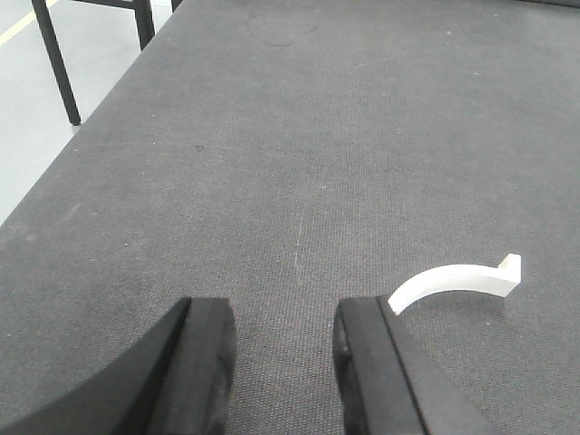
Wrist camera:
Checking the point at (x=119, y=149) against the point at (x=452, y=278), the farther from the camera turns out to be the point at (x=119, y=149).
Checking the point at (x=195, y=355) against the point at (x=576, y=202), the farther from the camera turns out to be the point at (x=576, y=202).
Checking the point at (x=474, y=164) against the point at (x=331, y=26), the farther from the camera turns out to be the point at (x=331, y=26).
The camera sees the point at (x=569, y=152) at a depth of 47.3cm.
